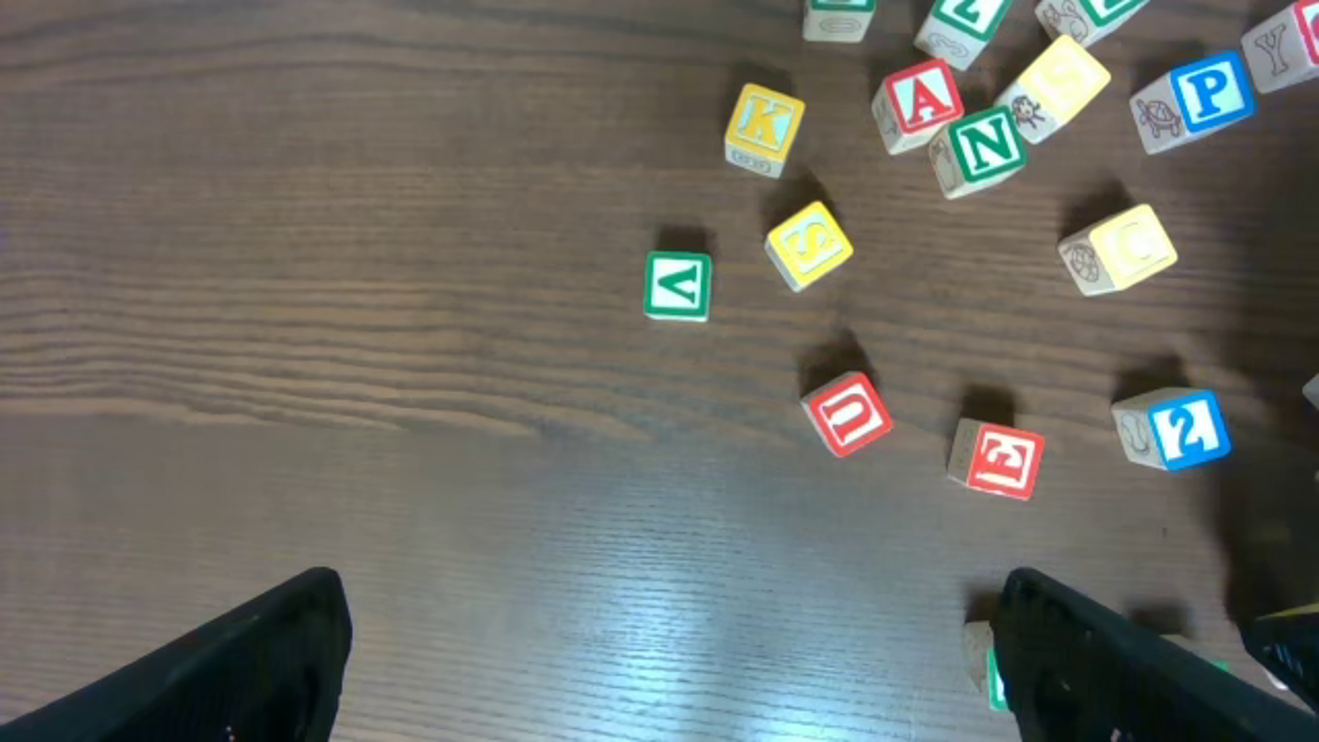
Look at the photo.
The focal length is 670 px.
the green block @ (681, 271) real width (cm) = 3.0
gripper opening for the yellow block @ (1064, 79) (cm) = 3.0
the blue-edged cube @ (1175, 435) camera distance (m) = 0.298
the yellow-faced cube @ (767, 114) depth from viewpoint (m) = 0.313
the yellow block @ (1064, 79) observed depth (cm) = 30.0
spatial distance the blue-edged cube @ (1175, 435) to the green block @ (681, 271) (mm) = 235
